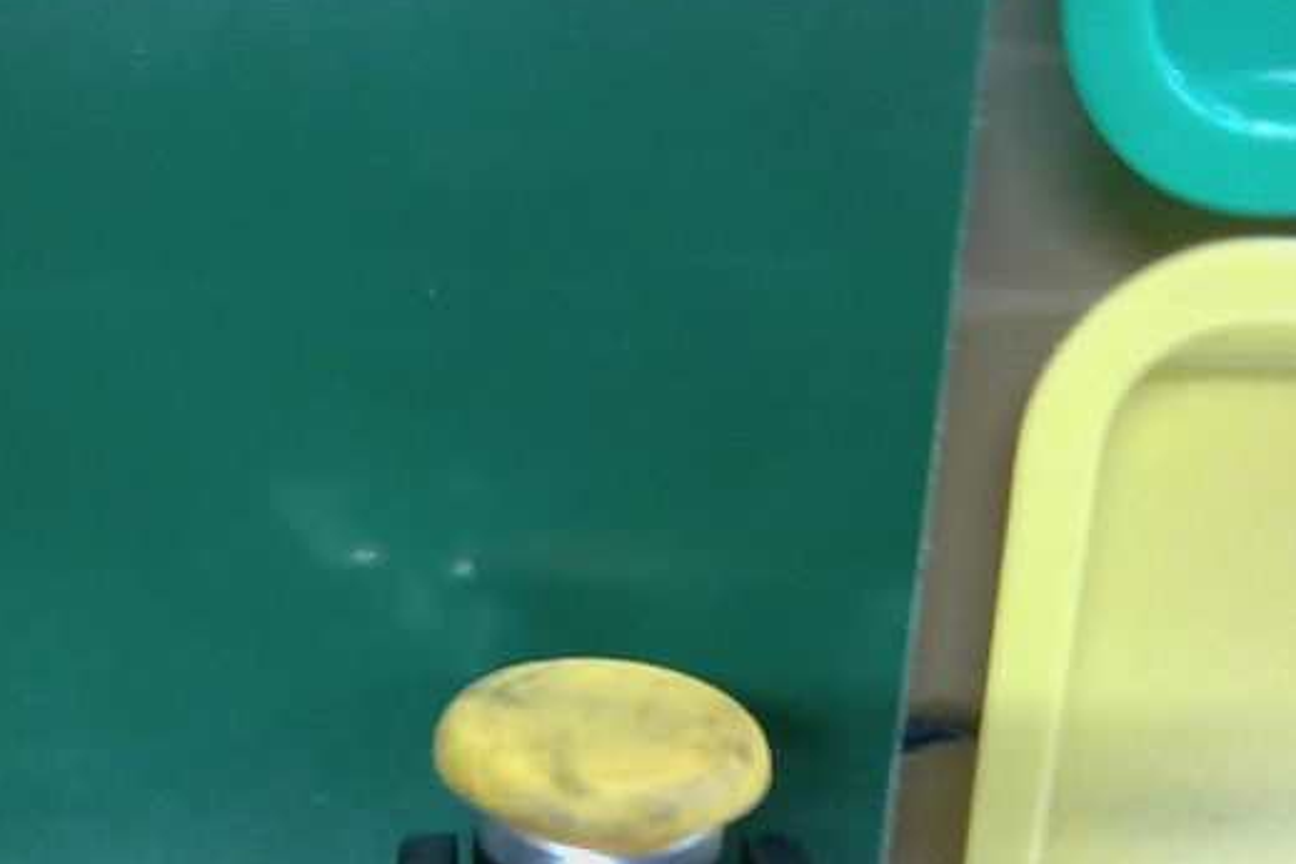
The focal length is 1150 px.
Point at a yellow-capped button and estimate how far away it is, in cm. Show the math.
Location: (623, 757)
Endpoints: (437, 726), (767, 781)
Span in the image = √((767 − 437)² + (781 − 726)²) = 335 px
Physical span ≈ 4.0 cm
Depth = focal length × physical span ÷ span in the image = 1150 × 4.0 ÷ 335 = 13.7 cm
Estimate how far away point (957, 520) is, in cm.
23.3
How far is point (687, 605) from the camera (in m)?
0.162
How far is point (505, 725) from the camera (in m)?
0.140
